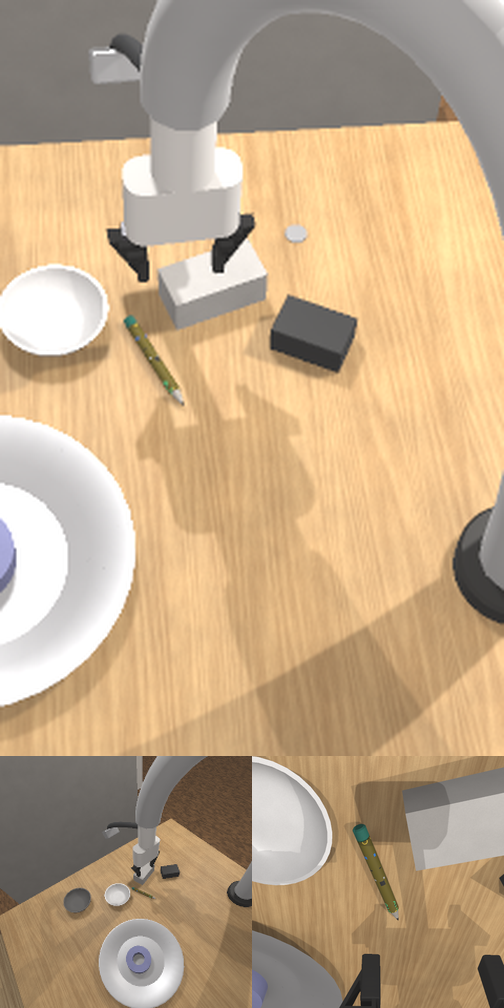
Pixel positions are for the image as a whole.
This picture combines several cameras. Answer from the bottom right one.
The camera is separated from the bowl at [263, 821] by nineteen centimetres.
The range from the camera to the pen at [376, 868] is twenty-one centimetres.
The 3D distance between the spot at pixel [299, 816] and the pen at [376, 868] comes to six centimetres.
